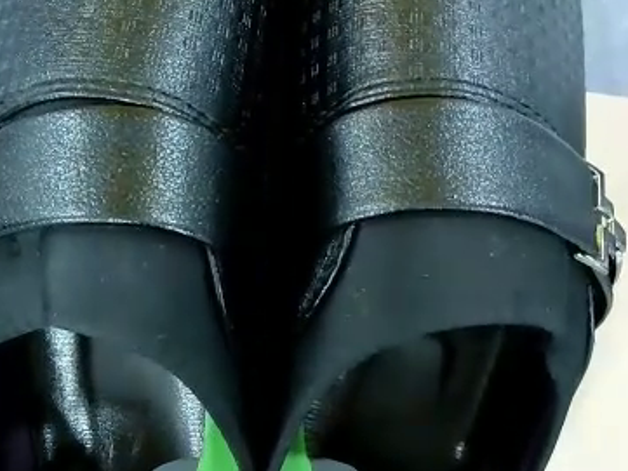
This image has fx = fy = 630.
Between the surface at <58, 115> and the surface at <573, 449>, how much farther out is the latter (cm)? Return JSON.
Answer:
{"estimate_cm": 20.9}
Between the surface at <134, 66> and the surface at <482, 341>, how much farther out is the latter (cm)? Return JSON.
Answer:
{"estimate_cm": 2.5}
How far away from the viewer does the near-black textured leather buckle shoes @ <143, 23> sit (cm)? Return JSON.
Answer:
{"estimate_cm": 10.5}
What is the depth value of the surface at <93, 270> (cm)? Return JSON.
Answer:
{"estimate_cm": 9.4}
how far away is the surface at <380, 99> from the camera in this shot
[cm] Return JSON.
Answer:
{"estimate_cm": 10.8}
What depth does the camera see the surface at <108, 251> at (cm)? Return JSON.
Answer:
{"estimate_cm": 9.5}
